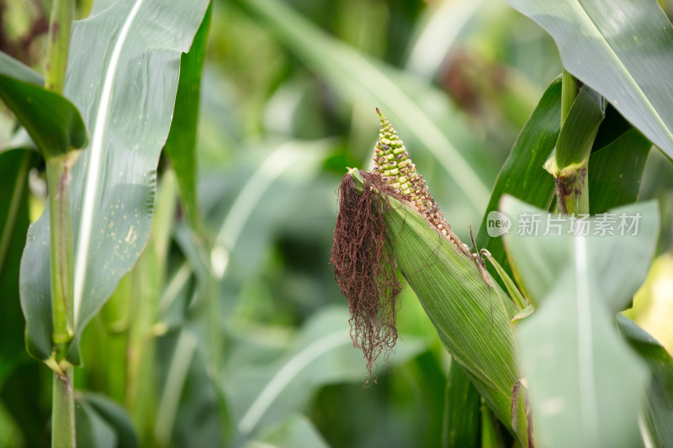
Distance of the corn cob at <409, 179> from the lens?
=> Around 42.0 cm
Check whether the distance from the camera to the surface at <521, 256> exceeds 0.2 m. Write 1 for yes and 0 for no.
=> 1
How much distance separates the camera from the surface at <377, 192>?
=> Around 40.6 cm
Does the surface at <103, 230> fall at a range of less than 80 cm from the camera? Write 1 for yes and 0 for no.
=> 1
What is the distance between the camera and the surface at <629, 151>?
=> Around 46.8 cm
